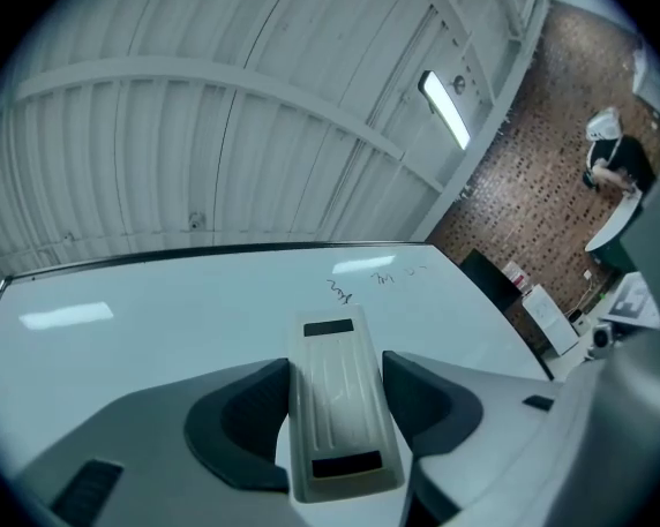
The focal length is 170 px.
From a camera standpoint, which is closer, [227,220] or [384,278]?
[384,278]

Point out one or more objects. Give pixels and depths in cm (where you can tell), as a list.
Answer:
- eraser [339, 401]: 7.1 cm
- brick wall [539, 177]

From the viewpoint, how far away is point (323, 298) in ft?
0.800

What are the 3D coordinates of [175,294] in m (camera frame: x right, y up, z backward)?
(-0.176, -0.033, -0.159)

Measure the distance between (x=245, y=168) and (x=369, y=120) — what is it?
3.691 feet

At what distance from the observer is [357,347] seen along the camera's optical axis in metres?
0.090

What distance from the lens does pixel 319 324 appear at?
99 millimetres

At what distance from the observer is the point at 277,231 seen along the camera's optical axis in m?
1.669

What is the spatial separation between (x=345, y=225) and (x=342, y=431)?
83.24 inches

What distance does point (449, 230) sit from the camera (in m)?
2.268

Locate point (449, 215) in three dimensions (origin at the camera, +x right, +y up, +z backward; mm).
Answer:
(1763, 745, -2249)

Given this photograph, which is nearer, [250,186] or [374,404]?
[374,404]

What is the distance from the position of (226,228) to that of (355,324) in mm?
1597

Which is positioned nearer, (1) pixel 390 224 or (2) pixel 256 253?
(2) pixel 256 253

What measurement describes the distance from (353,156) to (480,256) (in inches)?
63.27

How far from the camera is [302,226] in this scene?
70.27 inches

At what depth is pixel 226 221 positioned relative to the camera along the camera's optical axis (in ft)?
4.370

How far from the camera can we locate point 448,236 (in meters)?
2.287
